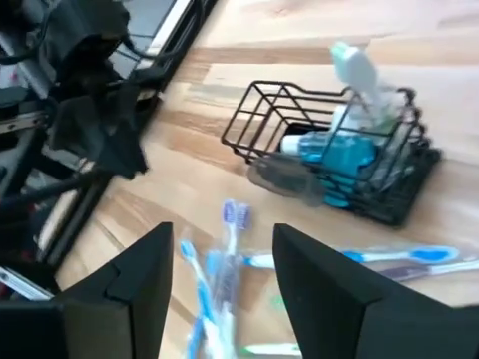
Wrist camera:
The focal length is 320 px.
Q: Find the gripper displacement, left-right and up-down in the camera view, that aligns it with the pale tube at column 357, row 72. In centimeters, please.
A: 6.9 cm to the right and 5.0 cm up.
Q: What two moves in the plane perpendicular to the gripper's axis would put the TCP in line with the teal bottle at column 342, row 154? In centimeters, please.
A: 11.8 cm to the right and 2.1 cm down.
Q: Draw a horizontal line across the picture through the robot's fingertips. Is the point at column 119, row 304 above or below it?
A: Below.
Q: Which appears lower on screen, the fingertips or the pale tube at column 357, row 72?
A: The fingertips.
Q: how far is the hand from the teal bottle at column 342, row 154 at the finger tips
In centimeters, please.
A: Around 21.1 cm.
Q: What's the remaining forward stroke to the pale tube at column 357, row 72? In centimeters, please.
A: Around 6.8 cm.
